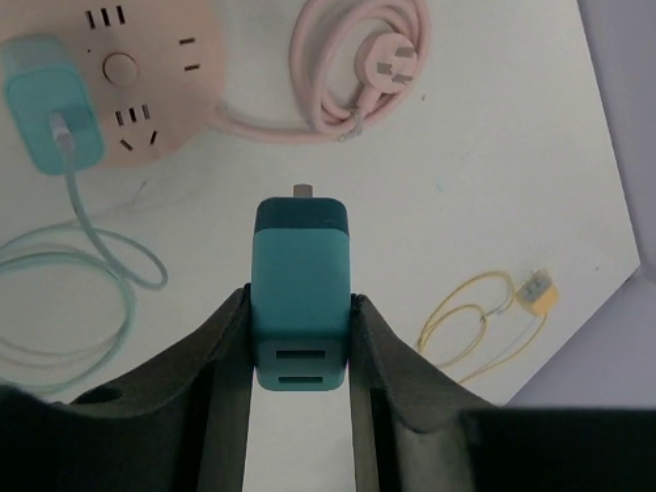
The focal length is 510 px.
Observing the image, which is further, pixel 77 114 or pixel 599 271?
pixel 599 271

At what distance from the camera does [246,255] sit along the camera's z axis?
37.1 centimetres

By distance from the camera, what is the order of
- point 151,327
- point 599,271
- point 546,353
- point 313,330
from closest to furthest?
point 313,330 → point 151,327 → point 599,271 → point 546,353

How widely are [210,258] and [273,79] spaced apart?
0.129m

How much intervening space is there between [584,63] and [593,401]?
0.609 metres

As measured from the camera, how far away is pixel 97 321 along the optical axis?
33.5cm

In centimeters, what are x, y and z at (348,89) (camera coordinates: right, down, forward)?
(1.4, -10.2, 33.4)

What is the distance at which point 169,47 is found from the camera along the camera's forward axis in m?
0.235

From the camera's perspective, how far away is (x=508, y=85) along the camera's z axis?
1.356 ft

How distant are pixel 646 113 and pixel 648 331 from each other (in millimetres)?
516

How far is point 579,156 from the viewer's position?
1.740 ft

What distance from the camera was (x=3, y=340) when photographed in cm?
30.8

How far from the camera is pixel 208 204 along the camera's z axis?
0.329 meters

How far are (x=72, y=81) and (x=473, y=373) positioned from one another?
637 mm

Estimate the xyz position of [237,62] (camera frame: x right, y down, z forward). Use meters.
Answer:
(-0.051, -0.103, 0.286)

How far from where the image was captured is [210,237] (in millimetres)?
345

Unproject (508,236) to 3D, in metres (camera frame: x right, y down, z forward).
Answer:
(0.192, -0.011, 0.545)

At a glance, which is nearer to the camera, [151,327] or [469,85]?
[151,327]

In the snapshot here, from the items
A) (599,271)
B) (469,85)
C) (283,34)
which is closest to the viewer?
(283,34)

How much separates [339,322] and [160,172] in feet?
0.681

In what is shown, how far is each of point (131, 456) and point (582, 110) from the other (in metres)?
0.531

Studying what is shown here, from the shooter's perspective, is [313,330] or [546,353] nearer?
[313,330]

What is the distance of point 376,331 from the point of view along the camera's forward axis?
109mm
